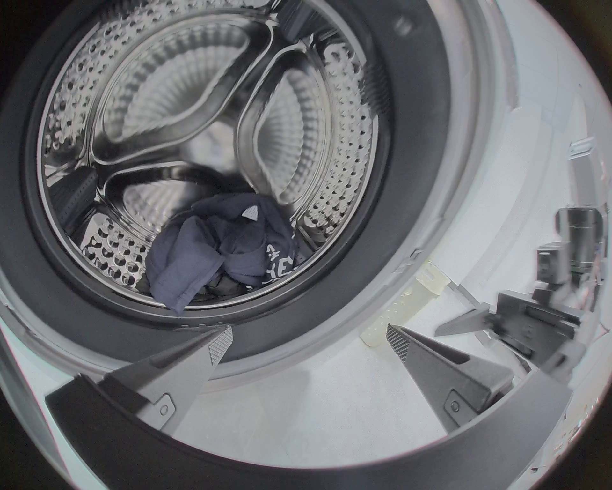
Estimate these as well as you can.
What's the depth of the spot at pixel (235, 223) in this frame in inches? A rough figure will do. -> 10 inches.
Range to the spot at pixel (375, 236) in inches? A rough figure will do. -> 6 inches.
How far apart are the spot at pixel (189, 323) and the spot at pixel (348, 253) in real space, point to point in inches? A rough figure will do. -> 8 inches.
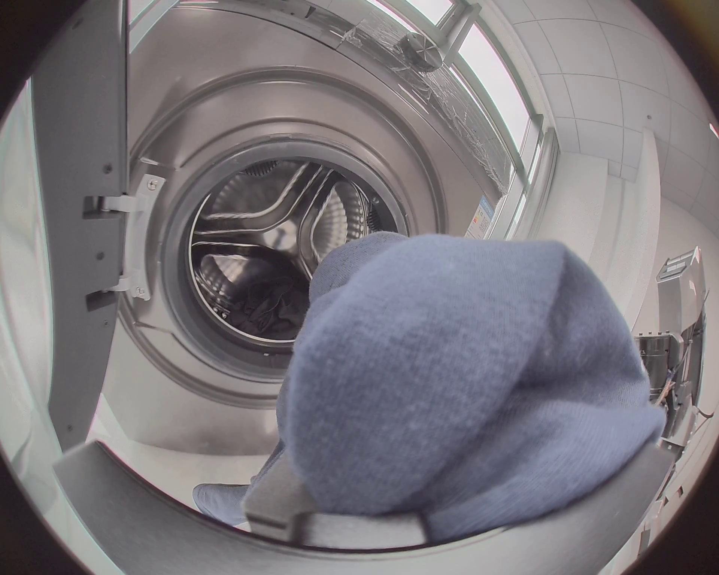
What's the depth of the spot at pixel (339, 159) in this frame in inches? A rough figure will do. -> 7 inches.
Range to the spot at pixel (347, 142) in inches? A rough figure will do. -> 7 inches.
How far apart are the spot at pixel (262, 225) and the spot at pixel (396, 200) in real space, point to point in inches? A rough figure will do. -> 13 inches.
